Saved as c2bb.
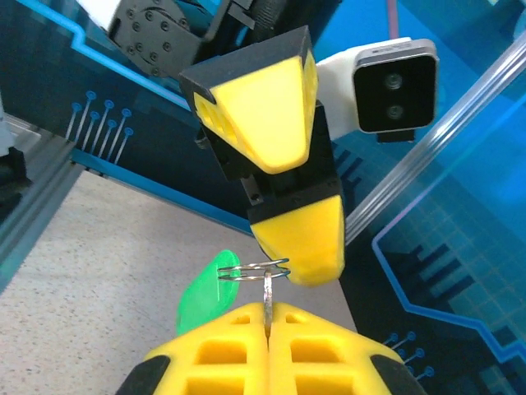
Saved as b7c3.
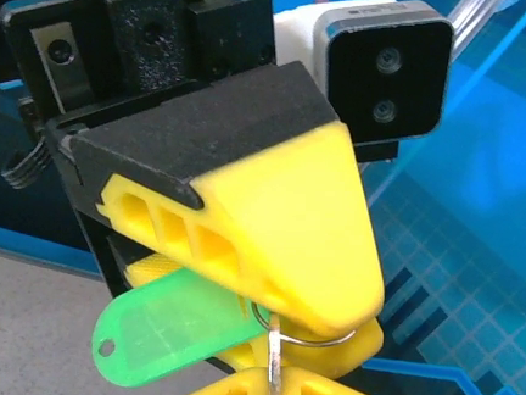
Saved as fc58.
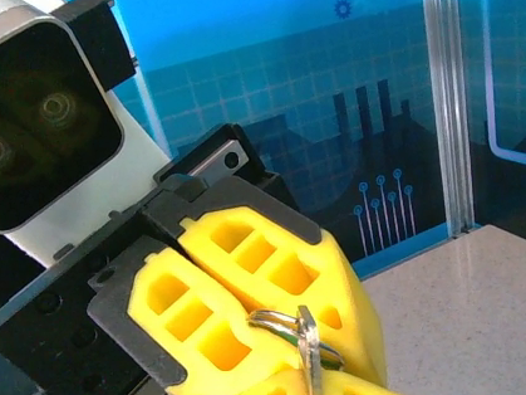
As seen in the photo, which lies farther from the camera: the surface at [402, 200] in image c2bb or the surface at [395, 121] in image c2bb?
That would be the surface at [402, 200] in image c2bb.
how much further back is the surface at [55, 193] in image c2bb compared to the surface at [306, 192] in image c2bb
It's 0.378m deeper.
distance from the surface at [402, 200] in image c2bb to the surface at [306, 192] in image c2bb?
I'd say 0.715m.
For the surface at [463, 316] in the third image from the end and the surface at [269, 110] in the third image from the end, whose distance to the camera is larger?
The surface at [463, 316] in the third image from the end is more distant.
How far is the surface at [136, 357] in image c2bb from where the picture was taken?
That's 0.454m.
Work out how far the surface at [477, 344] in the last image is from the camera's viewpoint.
Around 0.613m.
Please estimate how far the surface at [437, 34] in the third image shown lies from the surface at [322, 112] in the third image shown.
Just about 0.242m.
